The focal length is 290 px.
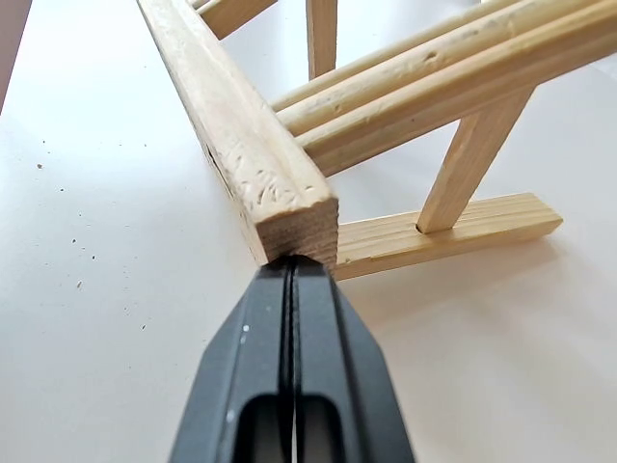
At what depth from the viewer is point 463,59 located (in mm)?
95

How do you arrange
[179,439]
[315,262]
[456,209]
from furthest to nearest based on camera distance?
1. [456,209]
2. [315,262]
3. [179,439]

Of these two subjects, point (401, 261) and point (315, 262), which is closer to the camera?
point (315, 262)

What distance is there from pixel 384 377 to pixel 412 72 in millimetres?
92

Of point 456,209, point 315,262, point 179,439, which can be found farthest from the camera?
point 456,209

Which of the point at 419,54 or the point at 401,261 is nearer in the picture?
the point at 419,54

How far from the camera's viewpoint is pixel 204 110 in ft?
0.34

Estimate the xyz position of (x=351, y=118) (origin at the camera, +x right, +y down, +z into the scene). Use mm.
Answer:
(17, -43, 96)

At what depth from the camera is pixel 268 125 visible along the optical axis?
0.10m

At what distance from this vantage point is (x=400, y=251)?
19.4 centimetres

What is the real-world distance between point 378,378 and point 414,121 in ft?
0.26

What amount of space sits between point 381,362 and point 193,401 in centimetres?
4.0

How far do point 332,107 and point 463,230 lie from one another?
0.15 metres

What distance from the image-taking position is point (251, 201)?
84 millimetres

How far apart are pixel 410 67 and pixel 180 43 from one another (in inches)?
4.12

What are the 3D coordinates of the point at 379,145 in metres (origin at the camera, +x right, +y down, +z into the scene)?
(0.027, -0.035, 0.099)

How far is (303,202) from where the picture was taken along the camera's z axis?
0.269ft

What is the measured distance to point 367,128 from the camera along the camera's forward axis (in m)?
0.10

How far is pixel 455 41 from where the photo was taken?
0.10m

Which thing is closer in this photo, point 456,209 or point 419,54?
point 419,54

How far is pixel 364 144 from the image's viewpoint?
0.10 m

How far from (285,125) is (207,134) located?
0.03m

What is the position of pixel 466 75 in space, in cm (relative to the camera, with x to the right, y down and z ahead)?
(5.3, -5.4, 9.2)
